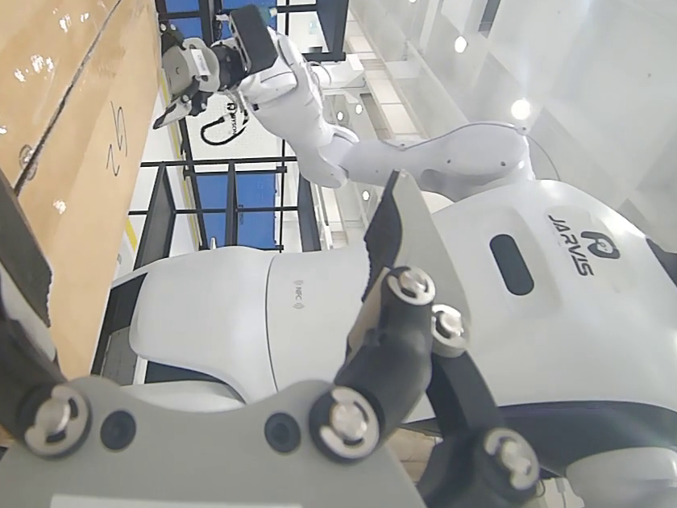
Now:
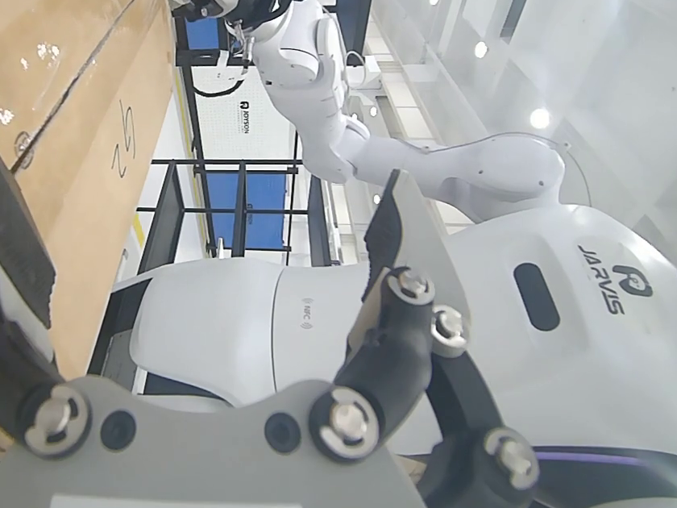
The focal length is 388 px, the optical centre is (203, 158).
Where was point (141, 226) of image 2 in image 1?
[133, 229]
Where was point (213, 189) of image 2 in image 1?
[204, 189]
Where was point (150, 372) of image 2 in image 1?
[150, 361]
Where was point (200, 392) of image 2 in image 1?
[199, 376]
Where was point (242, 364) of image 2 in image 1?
[238, 346]
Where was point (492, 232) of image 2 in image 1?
[469, 209]
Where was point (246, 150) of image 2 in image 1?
[235, 151]
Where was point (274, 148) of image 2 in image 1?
[262, 148]
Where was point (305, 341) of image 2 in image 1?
[298, 321]
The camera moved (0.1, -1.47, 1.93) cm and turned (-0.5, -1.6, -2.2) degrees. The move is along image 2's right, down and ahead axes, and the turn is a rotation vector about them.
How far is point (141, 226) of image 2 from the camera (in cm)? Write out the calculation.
In image 1: (133, 229)
Lens distortion: small
Corrected for the turn = (133, 229) rotated by (0.5, 1.6, 2.2) degrees = (142, 223)
Parallax in y = 223 - 226 = -3 px, too small to triangulate
Estimated depth ≈ 234.1 cm
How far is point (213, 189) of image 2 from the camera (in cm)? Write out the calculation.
In image 1: (204, 189)
Lens distortion: small
Corrected for the turn = (204, 189) rotated by (0.5, 1.6, 2.2) degrees = (214, 186)
Parallax in y = 186 - 189 = -3 px, too small to triangulate
Estimated depth ≈ 381.0 cm
